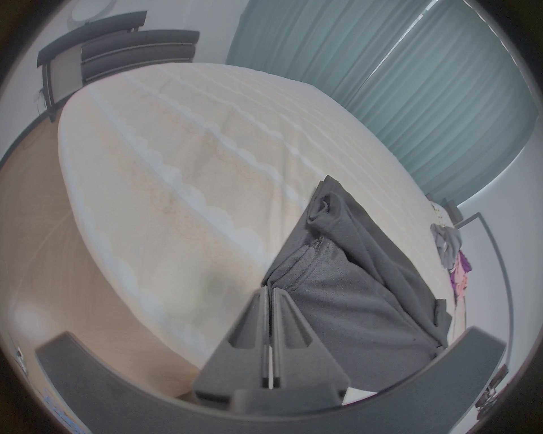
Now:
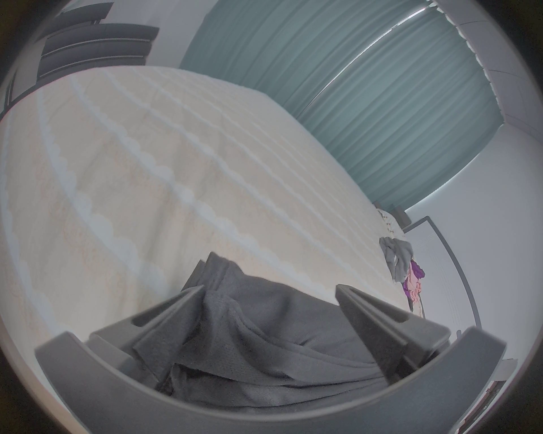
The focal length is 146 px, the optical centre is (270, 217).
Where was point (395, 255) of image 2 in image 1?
[445, 242]
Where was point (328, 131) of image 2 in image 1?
[378, 120]
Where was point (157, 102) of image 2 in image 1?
[247, 90]
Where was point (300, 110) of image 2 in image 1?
[348, 98]
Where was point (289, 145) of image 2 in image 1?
[347, 130]
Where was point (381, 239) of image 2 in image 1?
[432, 225]
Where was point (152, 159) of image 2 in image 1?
[266, 125]
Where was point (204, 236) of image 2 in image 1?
[311, 174]
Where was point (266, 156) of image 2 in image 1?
[334, 135]
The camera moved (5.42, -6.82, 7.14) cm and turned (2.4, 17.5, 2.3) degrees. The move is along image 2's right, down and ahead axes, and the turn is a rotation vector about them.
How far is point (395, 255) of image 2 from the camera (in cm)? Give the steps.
Match in image 1: (445, 242)
Lens distortion: too large to triangulate
Depth ≈ 51.5 cm
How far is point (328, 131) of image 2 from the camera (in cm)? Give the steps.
Match in image 1: (378, 120)
Lens distortion: too large to triangulate
Depth ≈ 130.5 cm
